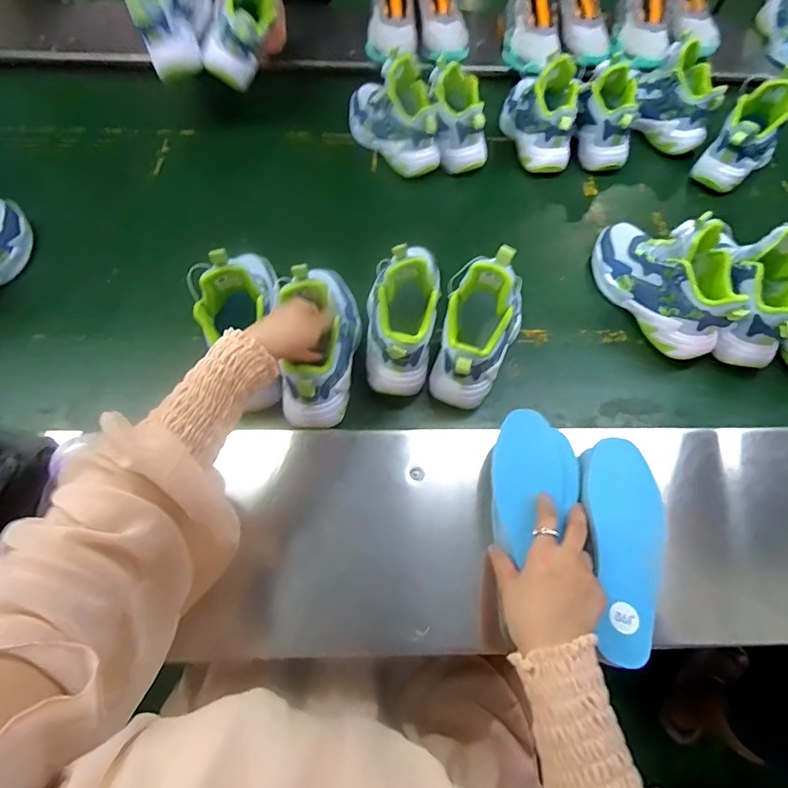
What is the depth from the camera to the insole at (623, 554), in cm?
46.1
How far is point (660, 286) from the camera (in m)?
0.600
